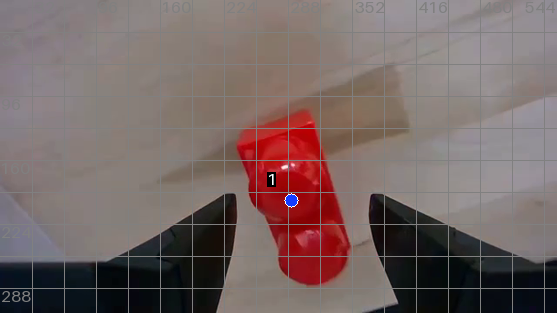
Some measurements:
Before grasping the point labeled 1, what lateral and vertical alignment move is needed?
Left: 0.6 cm, then up: 1.2 cm.

